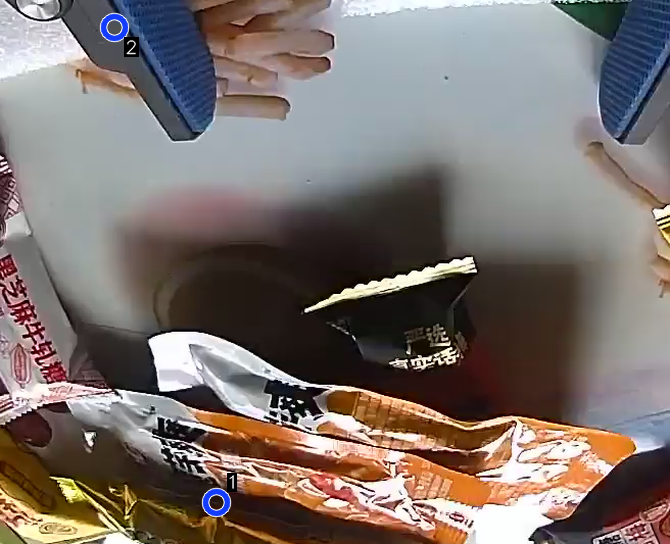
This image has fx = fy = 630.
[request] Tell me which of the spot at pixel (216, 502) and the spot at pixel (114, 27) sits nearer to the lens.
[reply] the spot at pixel (114, 27)
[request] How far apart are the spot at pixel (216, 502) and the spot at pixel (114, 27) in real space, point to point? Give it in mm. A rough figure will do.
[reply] 153 mm
